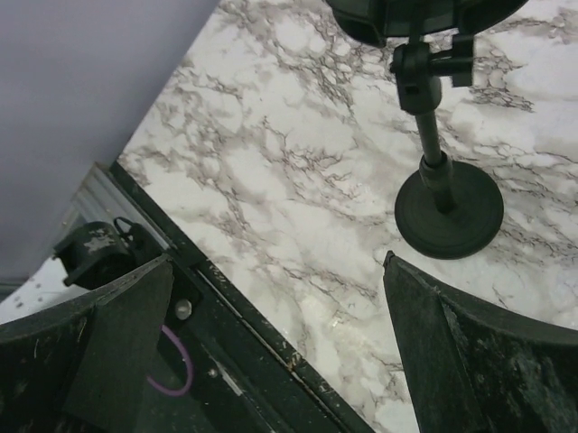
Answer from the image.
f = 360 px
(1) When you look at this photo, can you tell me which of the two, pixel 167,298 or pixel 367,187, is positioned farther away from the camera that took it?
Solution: Pixel 367,187.
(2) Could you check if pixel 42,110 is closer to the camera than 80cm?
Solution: Yep.
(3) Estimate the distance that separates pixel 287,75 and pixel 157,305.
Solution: Roughly 47.2cm.
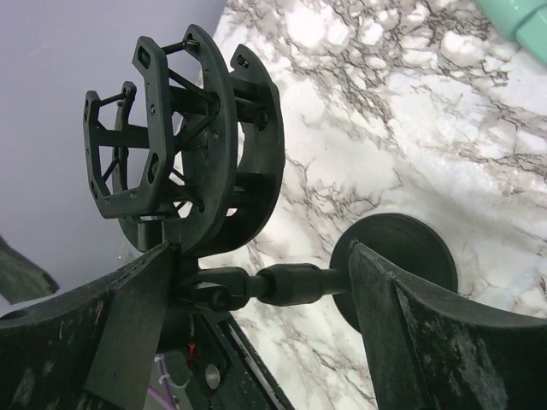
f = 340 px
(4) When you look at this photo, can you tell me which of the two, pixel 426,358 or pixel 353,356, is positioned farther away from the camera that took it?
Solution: Pixel 353,356.
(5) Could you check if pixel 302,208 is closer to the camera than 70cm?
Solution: Yep.
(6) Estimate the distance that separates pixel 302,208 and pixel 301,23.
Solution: Roughly 22.2cm.
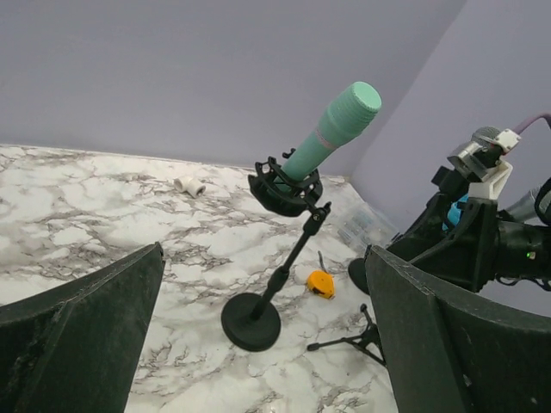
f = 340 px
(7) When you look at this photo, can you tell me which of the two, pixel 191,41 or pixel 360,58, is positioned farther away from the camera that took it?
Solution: Pixel 360,58.
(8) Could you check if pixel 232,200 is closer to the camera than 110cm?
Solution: Yep.
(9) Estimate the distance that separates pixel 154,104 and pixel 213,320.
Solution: Roughly 48.8cm.
